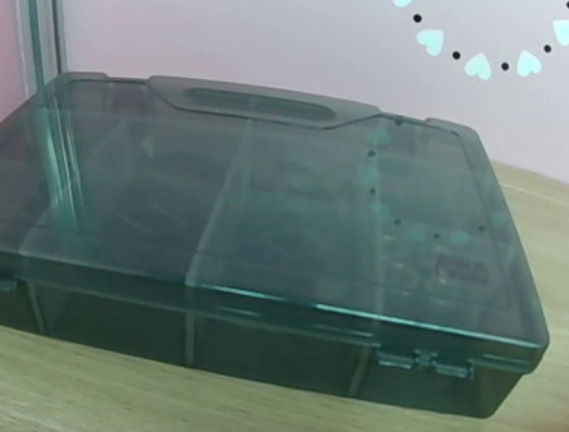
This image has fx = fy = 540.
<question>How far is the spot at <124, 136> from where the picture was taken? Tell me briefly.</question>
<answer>Looks like 28.8 cm.</answer>
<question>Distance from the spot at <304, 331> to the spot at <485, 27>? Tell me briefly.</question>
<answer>32.5 cm</answer>
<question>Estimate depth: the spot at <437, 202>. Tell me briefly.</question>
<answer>Its depth is about 26.6 cm.</answer>
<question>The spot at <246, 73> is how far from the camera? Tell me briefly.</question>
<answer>It's roughly 45.6 cm from the lens.</answer>
